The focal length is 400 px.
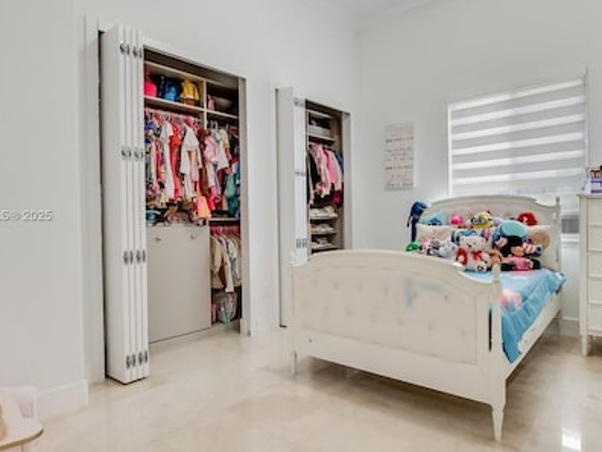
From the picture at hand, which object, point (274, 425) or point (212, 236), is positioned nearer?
point (274, 425)

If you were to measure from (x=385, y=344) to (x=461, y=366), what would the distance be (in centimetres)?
41

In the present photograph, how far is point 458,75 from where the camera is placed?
12.2 feet

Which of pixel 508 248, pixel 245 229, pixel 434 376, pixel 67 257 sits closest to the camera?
pixel 434 376

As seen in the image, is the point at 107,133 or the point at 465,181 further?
the point at 465,181

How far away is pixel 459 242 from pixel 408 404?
4.04 feet

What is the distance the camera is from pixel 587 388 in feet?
6.98

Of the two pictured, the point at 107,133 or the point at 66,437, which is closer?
the point at 66,437

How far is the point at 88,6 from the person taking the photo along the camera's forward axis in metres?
2.60

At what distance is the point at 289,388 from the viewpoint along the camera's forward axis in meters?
2.37

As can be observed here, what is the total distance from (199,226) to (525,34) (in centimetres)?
323

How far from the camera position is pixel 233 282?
3.57m

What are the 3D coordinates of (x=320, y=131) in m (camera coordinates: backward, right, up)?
(-4.28, 0.22, 1.00)

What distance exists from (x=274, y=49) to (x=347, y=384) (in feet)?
9.48

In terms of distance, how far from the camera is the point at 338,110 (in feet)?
14.1

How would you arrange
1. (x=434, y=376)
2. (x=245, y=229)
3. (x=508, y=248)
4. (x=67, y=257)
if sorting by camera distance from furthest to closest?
(x=245, y=229)
(x=508, y=248)
(x=67, y=257)
(x=434, y=376)

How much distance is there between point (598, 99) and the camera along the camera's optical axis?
291cm

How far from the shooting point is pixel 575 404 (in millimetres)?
1963

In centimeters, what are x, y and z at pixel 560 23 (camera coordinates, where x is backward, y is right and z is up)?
(-309, 215, 167)

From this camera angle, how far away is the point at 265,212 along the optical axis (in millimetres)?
3613

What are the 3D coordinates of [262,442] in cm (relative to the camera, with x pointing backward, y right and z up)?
(-181, -16, -94)

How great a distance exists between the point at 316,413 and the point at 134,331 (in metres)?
1.26

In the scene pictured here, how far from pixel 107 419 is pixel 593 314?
9.69ft
